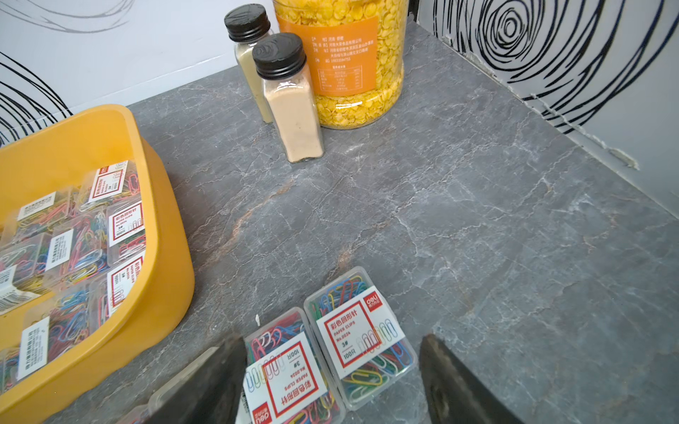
<question>How far must I push the gripper forward so the fingertips line up with the yellow storage box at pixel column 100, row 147?
A: 43.2 centimeters
B: 20.2 centimeters
C: 4.4 centimeters
D: 9.5 centimeters</question>
<answer>B</answer>
<question>Give me the side offset to the jar at pixel column 352, row 34, measured from the fingertips. (Unit: cm)</question>
<answer>right by 1.5 centimeters</answer>
<question>Work out how far left or right the yellow storage box is from the claw.
A: right by 26.2 centimeters
B: left by 26.2 centimeters</question>
<answer>B</answer>
<question>How far in front of the tool tip does the jar at pixel column 352, row 34 sit along the gripper's pointing direction, ignoring sideways offset?
A: 17.8 centimeters
B: 34.7 centimeters</question>
<answer>A</answer>
<question>In the camera's picture, would you move the gripper up or down to point at the yellow storage box?
A: up
B: down</question>
<answer>A</answer>
<question>In this camera frame, is the jar at pixel column 352, row 34 above or below where the gripper is pointing, i.e. should it move up or down?
A: up
B: down</question>
<answer>A</answer>
